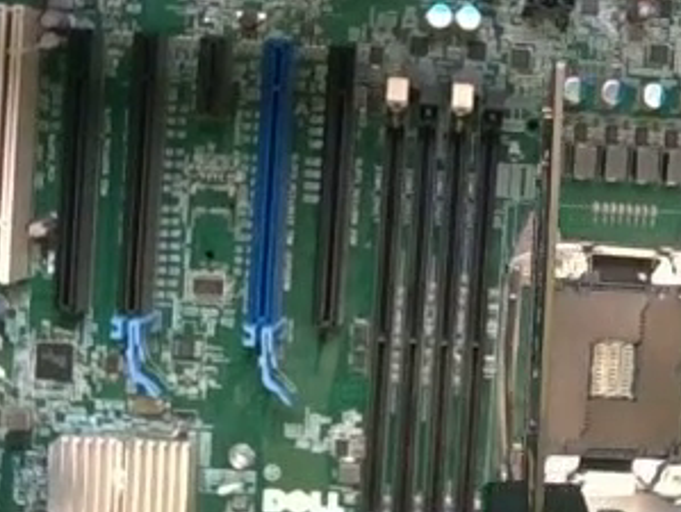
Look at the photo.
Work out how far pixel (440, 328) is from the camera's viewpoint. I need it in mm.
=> 298
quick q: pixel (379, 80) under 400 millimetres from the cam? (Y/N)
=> Y
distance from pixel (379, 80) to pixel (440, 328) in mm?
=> 84
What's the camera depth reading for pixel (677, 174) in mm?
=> 282
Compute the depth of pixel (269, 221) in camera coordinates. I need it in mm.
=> 290
